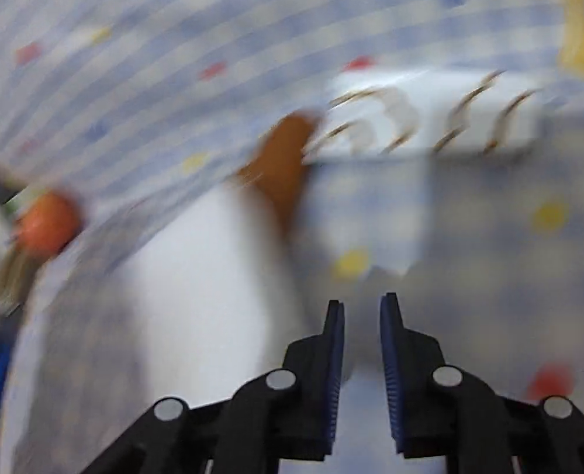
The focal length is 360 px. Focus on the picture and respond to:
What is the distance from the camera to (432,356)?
8.6 cm

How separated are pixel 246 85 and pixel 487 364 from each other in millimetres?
229

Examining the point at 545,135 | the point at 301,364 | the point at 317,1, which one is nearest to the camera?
the point at 301,364

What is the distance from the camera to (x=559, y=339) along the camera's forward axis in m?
0.095

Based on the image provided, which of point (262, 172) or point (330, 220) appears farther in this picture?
point (262, 172)

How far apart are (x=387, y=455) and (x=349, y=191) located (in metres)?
0.124

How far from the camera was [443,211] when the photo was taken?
0.485ft

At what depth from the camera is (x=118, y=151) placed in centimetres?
30.0

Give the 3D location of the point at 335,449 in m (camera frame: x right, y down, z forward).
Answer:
(0.013, 0.078, 0.115)

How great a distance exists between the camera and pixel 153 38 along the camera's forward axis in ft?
0.702

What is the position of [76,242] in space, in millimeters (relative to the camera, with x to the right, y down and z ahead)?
(-234, 8, 337)

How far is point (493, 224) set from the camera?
13.2 centimetres

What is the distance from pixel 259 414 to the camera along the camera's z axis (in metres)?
0.071

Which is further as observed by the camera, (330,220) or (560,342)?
(330,220)

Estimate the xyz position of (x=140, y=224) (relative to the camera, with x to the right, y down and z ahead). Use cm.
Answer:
(-12.2, -0.9, 27.1)

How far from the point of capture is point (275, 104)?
251 mm

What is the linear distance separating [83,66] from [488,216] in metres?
0.296

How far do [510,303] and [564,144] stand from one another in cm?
8.5

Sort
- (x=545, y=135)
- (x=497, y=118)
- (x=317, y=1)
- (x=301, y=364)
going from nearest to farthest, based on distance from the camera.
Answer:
(x=301, y=364), (x=545, y=135), (x=497, y=118), (x=317, y=1)

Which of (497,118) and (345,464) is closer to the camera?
(345,464)

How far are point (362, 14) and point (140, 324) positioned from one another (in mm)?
228

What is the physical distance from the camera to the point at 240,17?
20.1 cm

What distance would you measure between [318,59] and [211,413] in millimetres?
218
